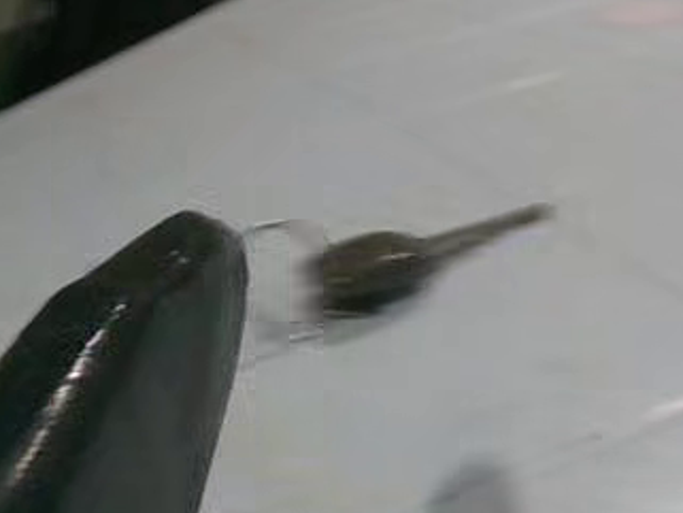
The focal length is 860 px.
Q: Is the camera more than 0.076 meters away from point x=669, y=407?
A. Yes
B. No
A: A. Yes
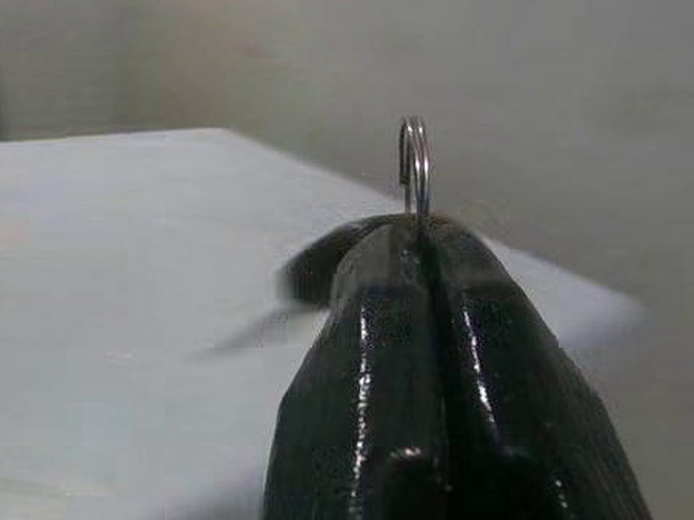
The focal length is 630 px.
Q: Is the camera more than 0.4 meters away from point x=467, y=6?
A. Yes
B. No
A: A. Yes
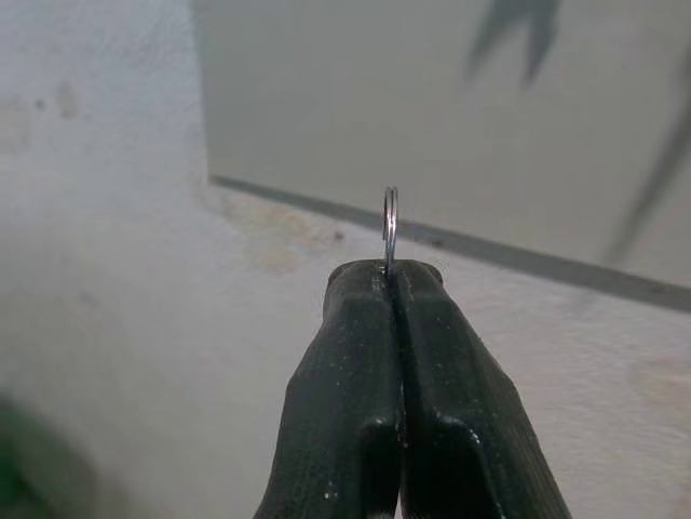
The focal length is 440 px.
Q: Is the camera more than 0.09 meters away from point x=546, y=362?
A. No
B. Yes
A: B. Yes
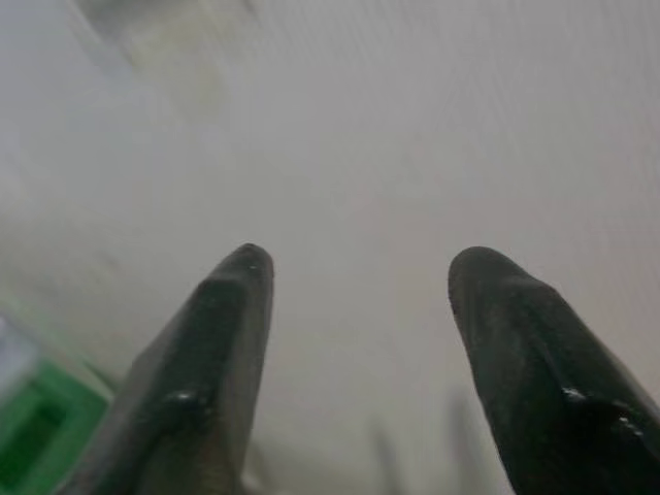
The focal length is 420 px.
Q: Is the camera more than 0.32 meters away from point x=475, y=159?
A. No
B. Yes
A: A. No
